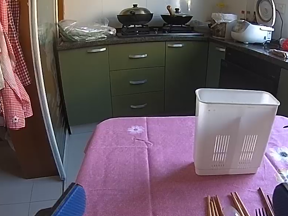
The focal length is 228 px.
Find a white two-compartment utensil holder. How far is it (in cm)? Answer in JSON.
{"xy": [235, 132], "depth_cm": 38.6}
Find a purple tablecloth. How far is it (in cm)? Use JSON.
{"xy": [144, 194], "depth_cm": 38.5}
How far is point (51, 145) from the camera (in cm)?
121.6
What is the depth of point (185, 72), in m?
1.97
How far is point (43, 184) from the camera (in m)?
1.29
